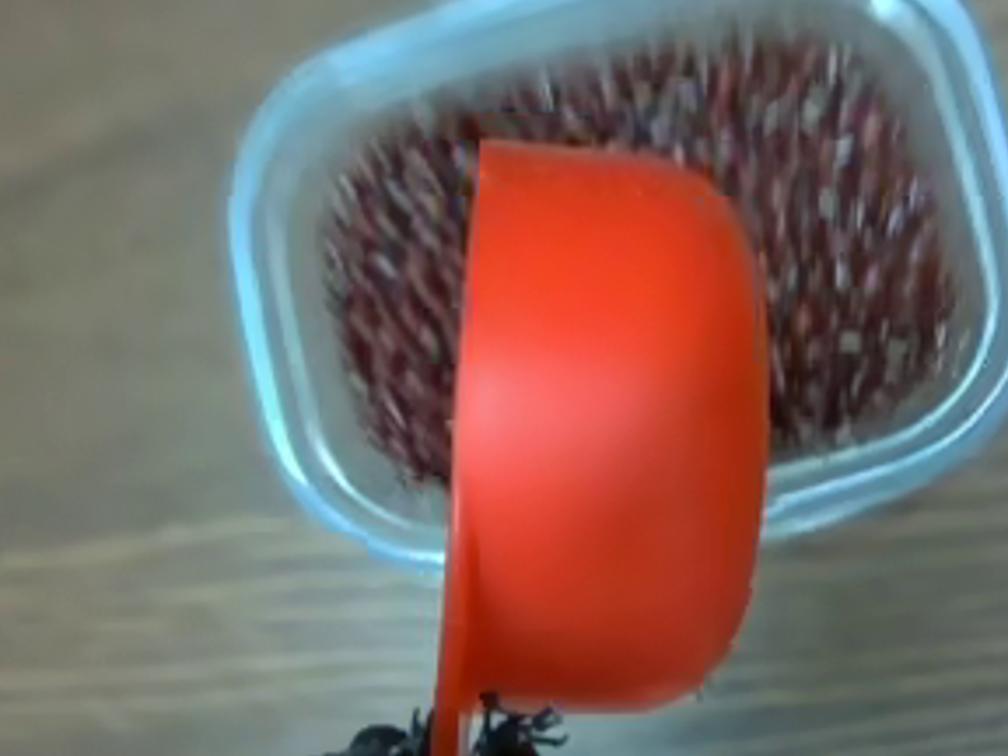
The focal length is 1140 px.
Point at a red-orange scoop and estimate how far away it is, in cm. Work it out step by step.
Pixel: (607, 481)
Endpoints: (454, 519), (758, 538)
Span in the image = sqrt((758 - 454)**2 + (538 - 519)**2) = 305 px
Real span ~ 2.6 cm
Distance from the camera = focal length * real span / span in the image = 1140 * 2.6 / 305 = 9.7 cm
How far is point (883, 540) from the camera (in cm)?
28.2
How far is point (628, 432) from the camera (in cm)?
8.9
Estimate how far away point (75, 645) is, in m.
0.33
